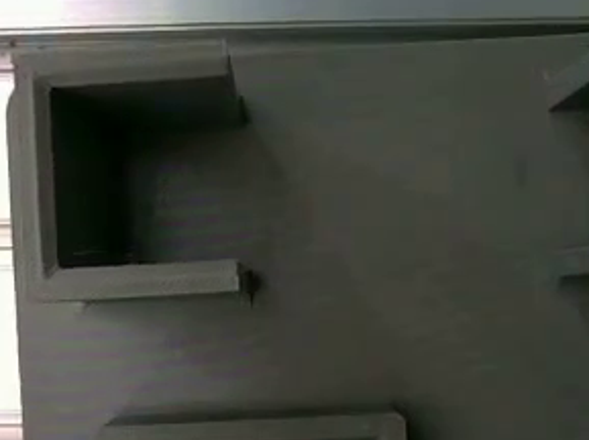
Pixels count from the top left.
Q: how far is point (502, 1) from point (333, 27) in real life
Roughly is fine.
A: 0.03 metres.
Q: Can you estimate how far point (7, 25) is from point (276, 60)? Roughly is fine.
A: 0.06 metres.
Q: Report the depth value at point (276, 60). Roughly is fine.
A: 0.16 metres.
